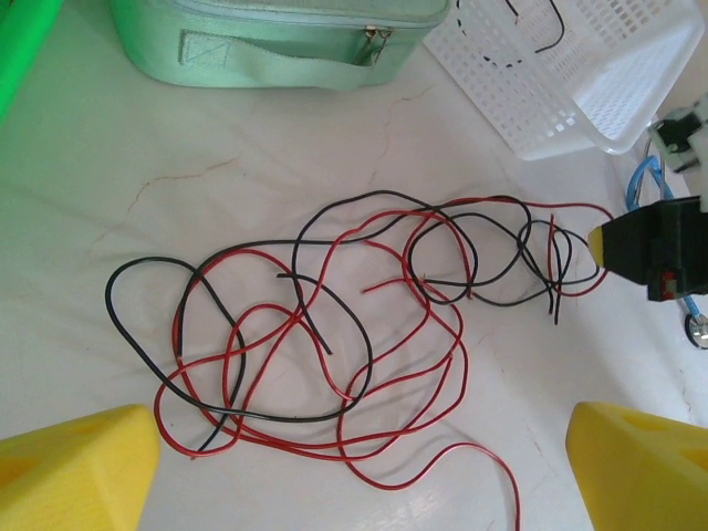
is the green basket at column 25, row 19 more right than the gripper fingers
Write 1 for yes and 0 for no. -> 0
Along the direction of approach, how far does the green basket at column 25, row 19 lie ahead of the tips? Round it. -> 7 in
